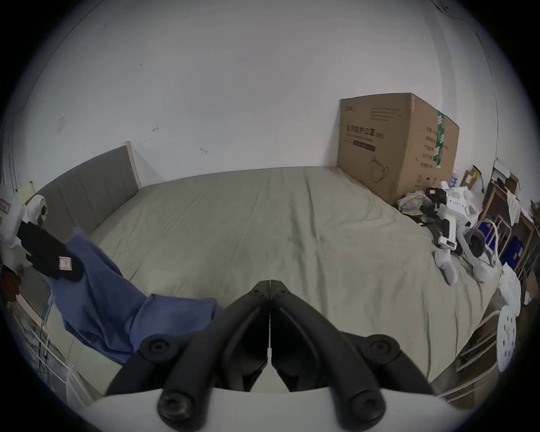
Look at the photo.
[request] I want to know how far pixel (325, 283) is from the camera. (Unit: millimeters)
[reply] approximately 297 millimeters
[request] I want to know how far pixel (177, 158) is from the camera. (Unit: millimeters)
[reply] approximately 933 millimeters
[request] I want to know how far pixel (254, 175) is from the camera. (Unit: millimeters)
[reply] approximately 913 millimeters
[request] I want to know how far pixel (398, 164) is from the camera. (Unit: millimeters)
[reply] approximately 499 millimeters
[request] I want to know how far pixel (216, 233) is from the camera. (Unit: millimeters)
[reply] approximately 456 millimeters
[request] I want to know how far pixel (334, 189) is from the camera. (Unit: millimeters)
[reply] approximately 693 millimeters
